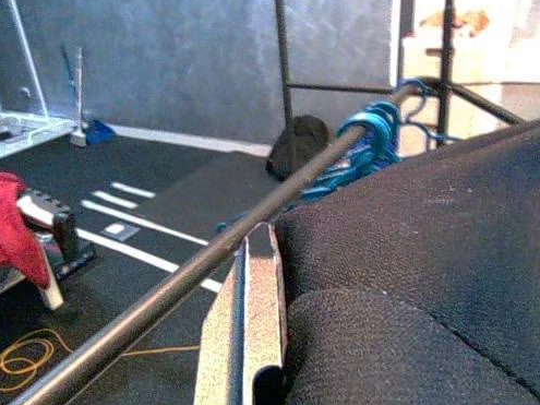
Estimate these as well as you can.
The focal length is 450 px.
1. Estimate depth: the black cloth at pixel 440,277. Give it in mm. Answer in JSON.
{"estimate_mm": 85}
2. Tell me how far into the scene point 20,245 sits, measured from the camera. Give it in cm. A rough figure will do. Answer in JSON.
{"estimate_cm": 114}
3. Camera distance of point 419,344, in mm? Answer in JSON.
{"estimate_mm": 74}
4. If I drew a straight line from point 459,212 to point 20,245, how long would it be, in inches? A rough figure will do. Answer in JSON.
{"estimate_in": 49}
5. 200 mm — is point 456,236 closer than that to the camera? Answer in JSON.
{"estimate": true}
